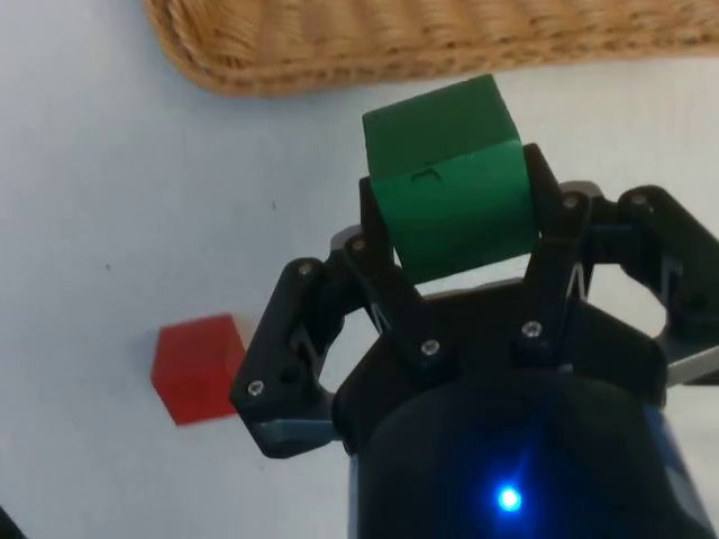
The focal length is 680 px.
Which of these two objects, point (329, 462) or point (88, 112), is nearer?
point (88, 112)

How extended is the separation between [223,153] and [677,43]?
0.241m

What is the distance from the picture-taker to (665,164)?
426 millimetres

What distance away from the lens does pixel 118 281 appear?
1.457 ft

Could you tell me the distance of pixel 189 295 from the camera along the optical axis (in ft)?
1.499

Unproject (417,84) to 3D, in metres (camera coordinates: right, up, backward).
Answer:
(0.031, 0.109, -0.380)

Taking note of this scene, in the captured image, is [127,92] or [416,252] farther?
[127,92]

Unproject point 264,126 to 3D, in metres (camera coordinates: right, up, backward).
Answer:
(-0.055, 0.088, -0.387)

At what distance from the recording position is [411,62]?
0.304m

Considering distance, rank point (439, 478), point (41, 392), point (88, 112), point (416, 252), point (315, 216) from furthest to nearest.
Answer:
point (41, 392) → point (315, 216) → point (88, 112) → point (416, 252) → point (439, 478)

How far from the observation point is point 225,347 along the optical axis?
444 mm

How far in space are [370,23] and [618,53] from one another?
11.4 cm

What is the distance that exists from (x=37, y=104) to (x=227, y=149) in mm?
101

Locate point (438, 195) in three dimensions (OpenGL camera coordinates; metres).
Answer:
(0.022, 0.024, -0.192)

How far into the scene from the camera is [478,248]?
0.203 meters

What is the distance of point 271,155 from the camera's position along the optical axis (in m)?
0.399

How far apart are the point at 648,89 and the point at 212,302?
0.300 m

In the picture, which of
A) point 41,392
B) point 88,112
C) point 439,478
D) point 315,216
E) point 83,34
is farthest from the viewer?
point 41,392

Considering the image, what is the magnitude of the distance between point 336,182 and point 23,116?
175mm

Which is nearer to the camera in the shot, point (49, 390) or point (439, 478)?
point (439, 478)

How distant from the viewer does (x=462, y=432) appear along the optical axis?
113 millimetres

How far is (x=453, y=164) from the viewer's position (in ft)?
0.613

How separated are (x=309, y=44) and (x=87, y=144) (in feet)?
0.497
